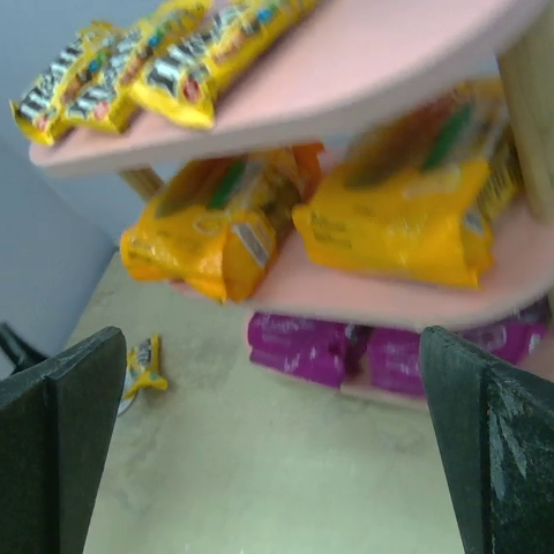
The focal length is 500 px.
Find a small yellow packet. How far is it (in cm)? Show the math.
Pixel: (76, 66)
Opposite edges: (22, 133), (121, 31)
Apparent size = sqrt((121 - 22)^2 + (133 - 31)^2) = 142 px
True size ≈ 10.9 cm
Distance = focal length * true size / apparent size = 500 * 10.9 / 142 = 38.4 cm
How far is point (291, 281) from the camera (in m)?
0.404
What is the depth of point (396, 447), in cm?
48.3
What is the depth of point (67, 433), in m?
0.107
